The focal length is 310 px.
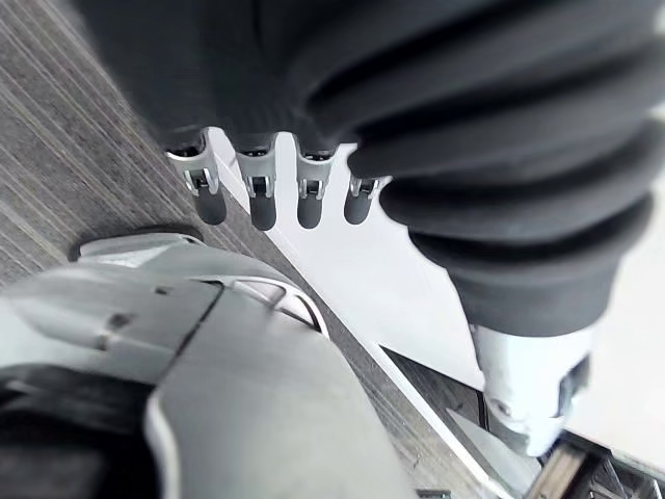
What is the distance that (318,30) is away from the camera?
49 millimetres

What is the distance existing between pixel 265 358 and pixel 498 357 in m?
0.062

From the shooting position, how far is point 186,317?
0.111 m

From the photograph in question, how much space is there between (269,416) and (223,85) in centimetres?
7.0

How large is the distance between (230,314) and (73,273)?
0.052 meters

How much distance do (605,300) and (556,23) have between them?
0.163 feet

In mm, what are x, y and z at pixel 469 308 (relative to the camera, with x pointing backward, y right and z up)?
(-75, 31, -12)

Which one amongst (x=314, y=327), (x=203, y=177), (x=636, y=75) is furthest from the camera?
(x=314, y=327)

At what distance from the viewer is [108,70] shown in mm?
61

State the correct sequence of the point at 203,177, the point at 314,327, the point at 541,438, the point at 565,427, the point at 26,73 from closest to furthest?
the point at 541,438 < the point at 203,177 < the point at 314,327 < the point at 565,427 < the point at 26,73

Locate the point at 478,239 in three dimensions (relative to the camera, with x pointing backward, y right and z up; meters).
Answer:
(-0.063, 0.028, 0.004)

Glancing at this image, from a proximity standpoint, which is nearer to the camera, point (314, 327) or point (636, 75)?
point (636, 75)

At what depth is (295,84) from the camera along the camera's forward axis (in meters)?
0.060

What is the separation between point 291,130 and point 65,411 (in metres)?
0.086

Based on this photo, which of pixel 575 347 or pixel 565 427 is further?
pixel 565 427

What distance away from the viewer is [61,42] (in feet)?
1.549

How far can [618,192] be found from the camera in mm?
47

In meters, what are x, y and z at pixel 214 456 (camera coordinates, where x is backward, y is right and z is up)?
(-0.058, -0.023, -0.037)

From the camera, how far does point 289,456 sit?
0.205 ft

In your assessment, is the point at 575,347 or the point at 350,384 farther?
the point at 350,384

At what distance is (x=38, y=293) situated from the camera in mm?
92

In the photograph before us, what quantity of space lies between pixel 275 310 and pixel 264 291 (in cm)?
1.2

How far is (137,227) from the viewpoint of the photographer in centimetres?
53.0
